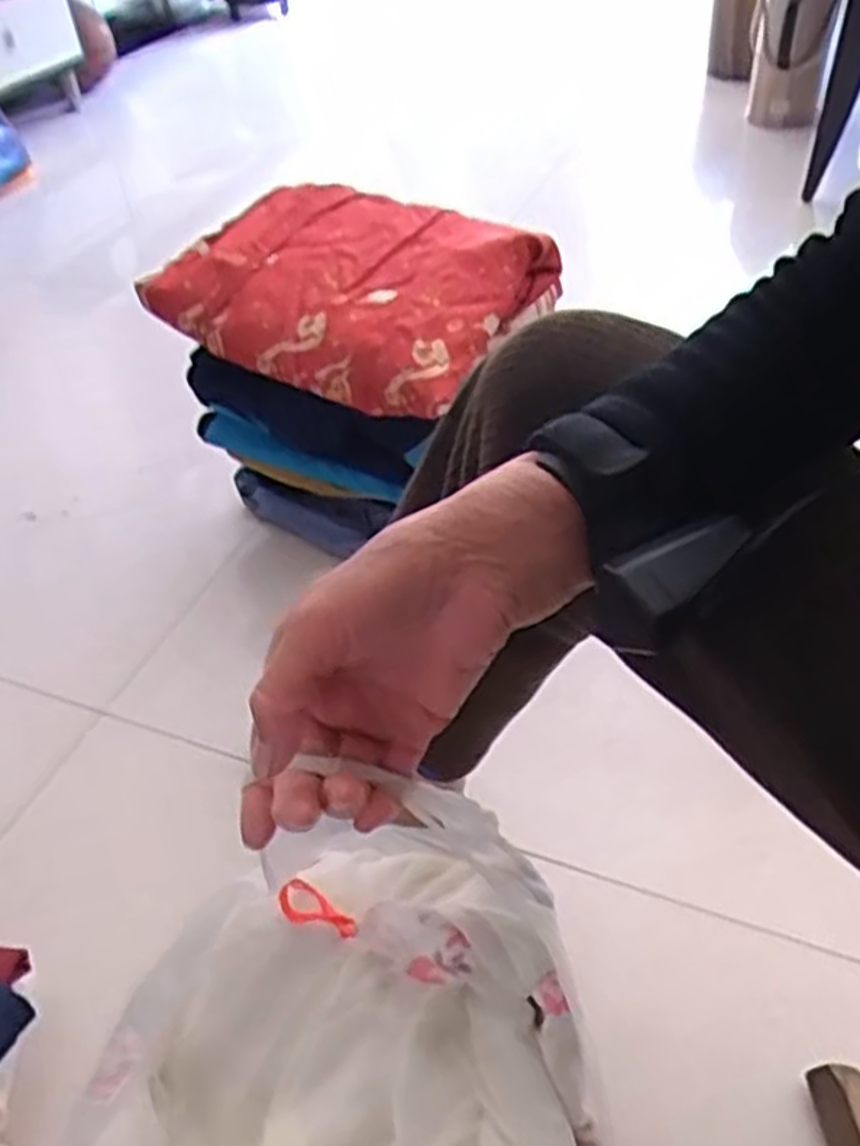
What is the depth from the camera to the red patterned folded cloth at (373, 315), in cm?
95.6
